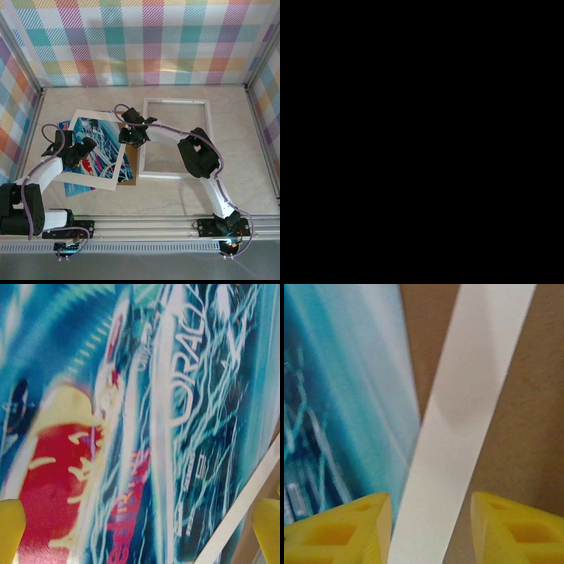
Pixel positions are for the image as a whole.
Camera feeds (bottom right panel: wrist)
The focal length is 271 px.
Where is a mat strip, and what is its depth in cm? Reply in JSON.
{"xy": [483, 342], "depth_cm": 9.7}
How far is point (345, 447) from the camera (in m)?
0.131
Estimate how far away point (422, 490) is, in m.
0.114
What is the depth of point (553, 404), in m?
0.089
